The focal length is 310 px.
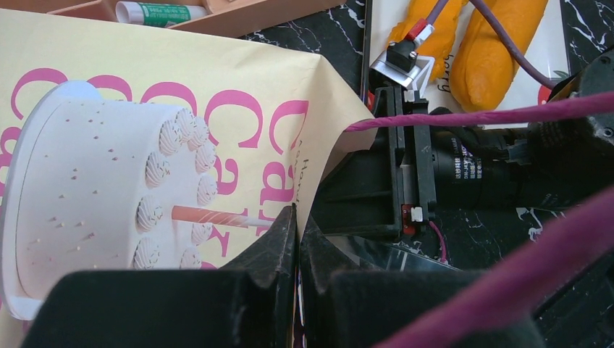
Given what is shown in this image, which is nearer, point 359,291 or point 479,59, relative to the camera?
point 359,291

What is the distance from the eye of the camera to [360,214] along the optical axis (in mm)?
209

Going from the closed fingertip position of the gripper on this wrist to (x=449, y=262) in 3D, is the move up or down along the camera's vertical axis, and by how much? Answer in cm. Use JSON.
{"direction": "down", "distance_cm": 6.7}

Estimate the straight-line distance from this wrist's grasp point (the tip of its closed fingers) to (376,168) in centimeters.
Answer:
8.6

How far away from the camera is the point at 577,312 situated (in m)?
0.322

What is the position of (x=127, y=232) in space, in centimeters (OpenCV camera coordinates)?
(-5.9, 1.9, 10.6)

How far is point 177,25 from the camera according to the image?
276 mm

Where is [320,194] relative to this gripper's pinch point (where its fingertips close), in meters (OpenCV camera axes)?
(0.015, -0.006, 0.069)

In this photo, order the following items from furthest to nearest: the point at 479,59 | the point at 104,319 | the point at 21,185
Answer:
the point at 479,59
the point at 21,185
the point at 104,319

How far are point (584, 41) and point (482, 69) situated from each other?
23.2 centimetres

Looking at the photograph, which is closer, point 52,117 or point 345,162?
point 52,117

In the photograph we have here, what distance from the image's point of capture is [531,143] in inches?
7.36

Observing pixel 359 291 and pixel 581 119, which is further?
pixel 581 119

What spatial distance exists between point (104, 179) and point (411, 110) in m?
0.183

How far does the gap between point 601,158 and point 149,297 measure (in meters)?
0.190

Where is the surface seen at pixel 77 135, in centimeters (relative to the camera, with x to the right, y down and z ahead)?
(-8.0, -1.5, 11.0)

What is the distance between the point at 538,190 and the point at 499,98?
0.160 m

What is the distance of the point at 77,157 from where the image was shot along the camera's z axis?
0.352 ft

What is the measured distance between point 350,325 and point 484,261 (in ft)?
1.142

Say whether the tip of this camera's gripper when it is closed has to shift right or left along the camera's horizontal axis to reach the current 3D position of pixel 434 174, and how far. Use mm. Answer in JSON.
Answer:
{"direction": "right", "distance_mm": 90}

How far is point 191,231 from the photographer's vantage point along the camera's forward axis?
14.2cm

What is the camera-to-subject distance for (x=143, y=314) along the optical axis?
0.032 metres

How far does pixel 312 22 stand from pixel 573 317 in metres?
0.419

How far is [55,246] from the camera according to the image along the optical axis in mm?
103

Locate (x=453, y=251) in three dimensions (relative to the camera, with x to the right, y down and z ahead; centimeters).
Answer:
(15.4, 7.6, 31.5)

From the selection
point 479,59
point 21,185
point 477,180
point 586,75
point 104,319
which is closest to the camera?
point 104,319

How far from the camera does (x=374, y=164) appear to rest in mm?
213
